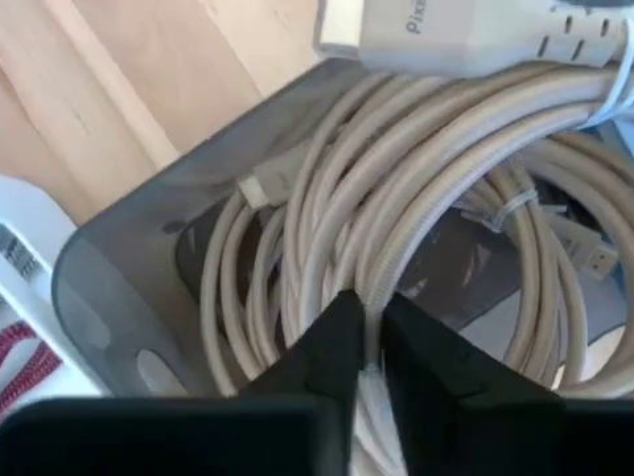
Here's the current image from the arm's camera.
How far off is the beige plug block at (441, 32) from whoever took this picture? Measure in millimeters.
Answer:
90 mm
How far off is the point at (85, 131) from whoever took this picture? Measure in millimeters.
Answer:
200 mm
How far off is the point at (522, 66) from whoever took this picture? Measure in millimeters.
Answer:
96 mm
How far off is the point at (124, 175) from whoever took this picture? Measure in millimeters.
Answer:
203 mm
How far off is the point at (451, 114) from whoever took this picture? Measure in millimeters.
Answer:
100 mm
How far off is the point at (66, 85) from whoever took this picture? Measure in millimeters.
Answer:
197 mm
